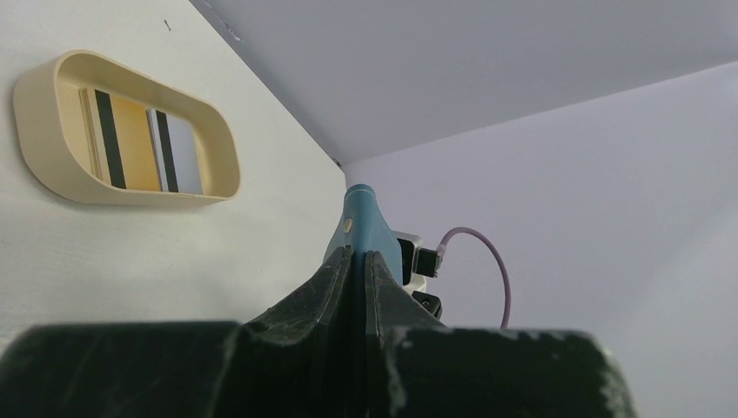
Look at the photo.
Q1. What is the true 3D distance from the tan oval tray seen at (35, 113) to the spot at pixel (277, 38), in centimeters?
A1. approximately 40.9 centimeters

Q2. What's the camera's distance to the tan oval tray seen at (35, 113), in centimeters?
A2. approximately 23.2 centimeters

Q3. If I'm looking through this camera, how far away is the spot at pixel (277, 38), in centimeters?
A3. approximately 58.0 centimeters

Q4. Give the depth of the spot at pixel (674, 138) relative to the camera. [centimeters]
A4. approximately 76.4 centimeters

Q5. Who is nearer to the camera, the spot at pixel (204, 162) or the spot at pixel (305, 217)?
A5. the spot at pixel (204, 162)

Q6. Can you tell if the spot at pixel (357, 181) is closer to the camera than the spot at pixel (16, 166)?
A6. no

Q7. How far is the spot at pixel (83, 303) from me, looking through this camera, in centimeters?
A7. approximately 25.6 centimeters

